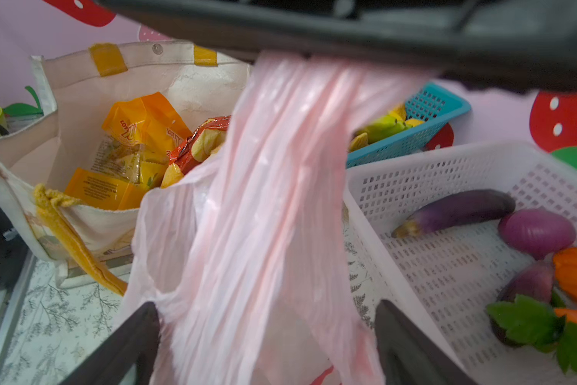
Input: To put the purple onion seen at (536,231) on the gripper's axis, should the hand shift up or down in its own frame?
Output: The gripper should go down.
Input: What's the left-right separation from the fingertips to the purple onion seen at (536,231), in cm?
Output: About 36.6 cm to the right, I think.
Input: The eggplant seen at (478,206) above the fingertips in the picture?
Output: Yes.
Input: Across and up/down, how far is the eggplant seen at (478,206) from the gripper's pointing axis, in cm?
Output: You'd move 32.9 cm to the right and 13.5 cm down.
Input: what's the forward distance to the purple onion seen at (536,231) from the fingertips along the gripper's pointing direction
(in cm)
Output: 20.6 cm in the pointing direction.
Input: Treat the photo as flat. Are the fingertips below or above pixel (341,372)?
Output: The fingertips appear above pixel (341,372) in the photo.
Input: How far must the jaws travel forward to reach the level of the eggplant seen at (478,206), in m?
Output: 0.262 m or so.
